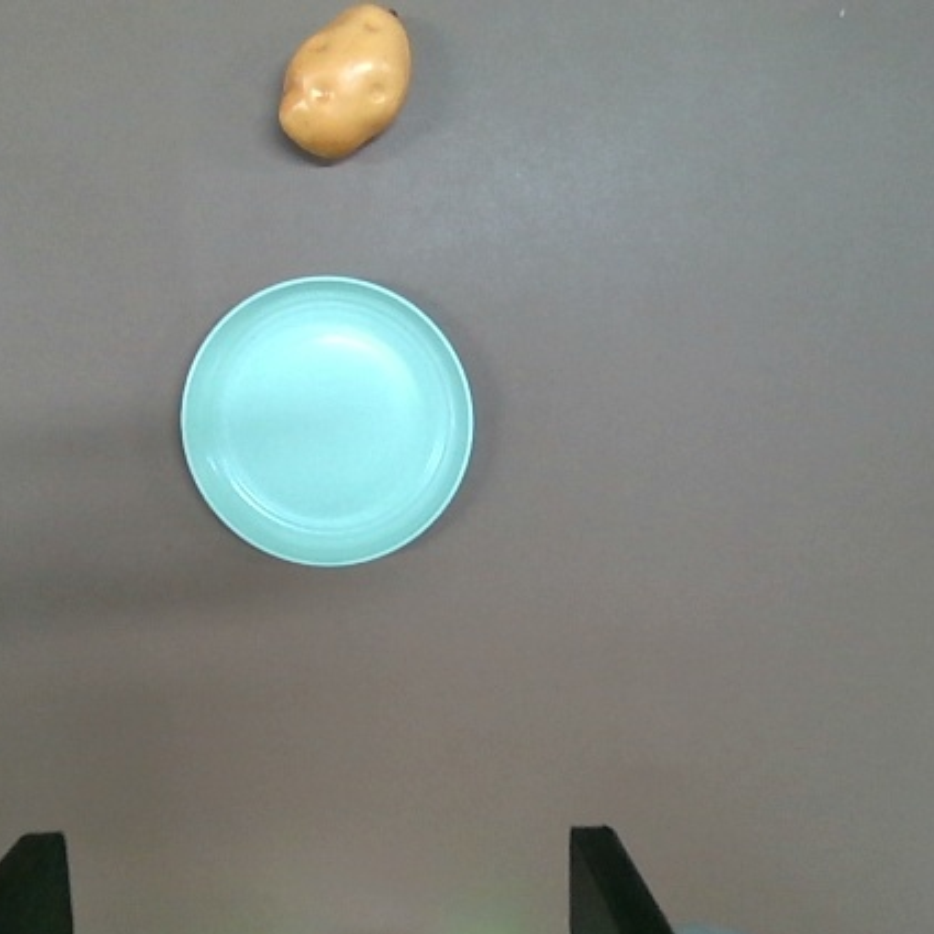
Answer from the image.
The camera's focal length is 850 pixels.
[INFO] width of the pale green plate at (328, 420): 199 millimetres
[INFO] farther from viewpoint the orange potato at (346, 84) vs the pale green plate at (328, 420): the pale green plate
